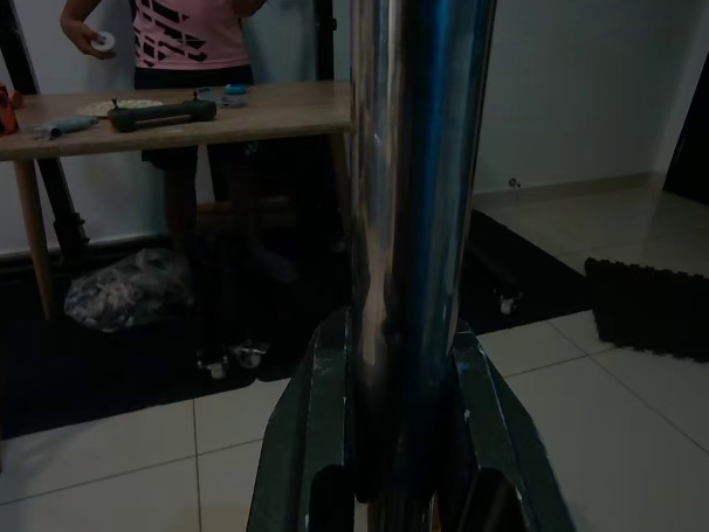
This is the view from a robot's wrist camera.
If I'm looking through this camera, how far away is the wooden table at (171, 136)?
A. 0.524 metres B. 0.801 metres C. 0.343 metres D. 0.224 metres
B.
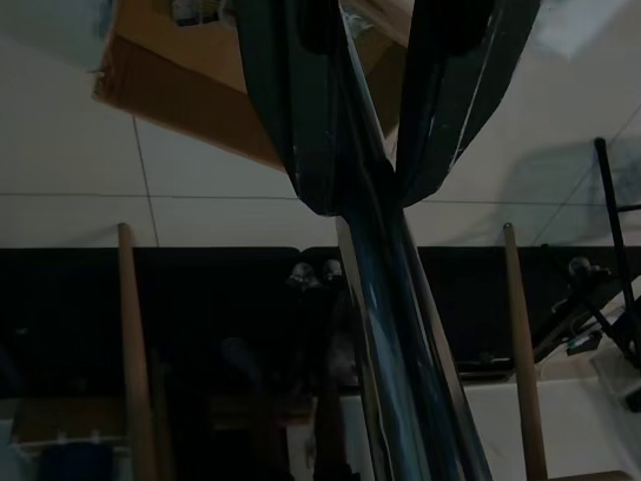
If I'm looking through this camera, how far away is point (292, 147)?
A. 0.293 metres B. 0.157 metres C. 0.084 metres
C.
